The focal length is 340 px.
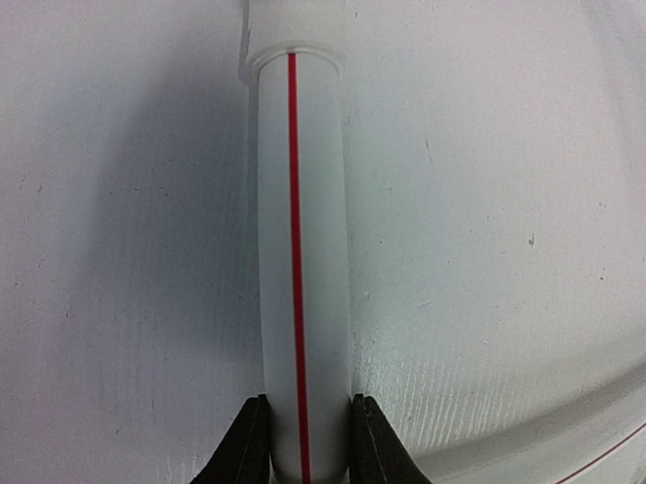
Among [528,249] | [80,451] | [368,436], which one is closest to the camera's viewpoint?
[368,436]

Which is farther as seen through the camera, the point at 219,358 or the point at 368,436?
the point at 219,358

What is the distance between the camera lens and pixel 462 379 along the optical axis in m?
0.118

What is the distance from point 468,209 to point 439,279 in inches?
1.20

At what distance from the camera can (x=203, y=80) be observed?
11.5 cm

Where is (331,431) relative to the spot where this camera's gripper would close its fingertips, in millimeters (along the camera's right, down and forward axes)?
(4, -3, -18)

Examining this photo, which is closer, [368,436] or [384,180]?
[368,436]

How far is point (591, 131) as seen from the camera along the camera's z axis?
0.144 meters

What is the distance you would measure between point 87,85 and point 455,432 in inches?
8.02

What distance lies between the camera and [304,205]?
0.272ft

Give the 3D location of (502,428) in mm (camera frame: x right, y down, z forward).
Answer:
(82, 84, 119)

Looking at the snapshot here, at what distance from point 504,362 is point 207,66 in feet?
0.550

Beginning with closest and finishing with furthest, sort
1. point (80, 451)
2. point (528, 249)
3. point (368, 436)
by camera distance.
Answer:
point (368, 436) → point (80, 451) → point (528, 249)

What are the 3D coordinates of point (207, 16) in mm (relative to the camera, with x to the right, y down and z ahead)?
(-44, -90, 117)

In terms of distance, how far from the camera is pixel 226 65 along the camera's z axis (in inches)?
4.59

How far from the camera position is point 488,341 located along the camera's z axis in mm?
121

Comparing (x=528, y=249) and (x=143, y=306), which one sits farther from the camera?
(x=528, y=249)

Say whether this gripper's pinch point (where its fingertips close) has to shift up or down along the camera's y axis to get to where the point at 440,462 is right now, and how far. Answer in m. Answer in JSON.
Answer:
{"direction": "down", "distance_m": 0.041}

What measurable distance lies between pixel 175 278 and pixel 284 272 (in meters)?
0.047

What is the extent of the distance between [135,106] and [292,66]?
0.212ft

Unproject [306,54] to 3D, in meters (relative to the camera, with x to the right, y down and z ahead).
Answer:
(-0.002, -0.051, 0.088)

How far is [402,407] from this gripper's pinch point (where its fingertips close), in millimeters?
40

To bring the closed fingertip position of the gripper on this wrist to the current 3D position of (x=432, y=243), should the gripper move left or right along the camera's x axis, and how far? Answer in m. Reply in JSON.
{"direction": "right", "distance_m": 0.043}

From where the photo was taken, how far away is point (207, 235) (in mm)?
110

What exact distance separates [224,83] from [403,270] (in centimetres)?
9.4

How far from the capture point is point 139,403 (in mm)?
101

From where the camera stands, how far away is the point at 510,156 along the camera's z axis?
0.430 feet
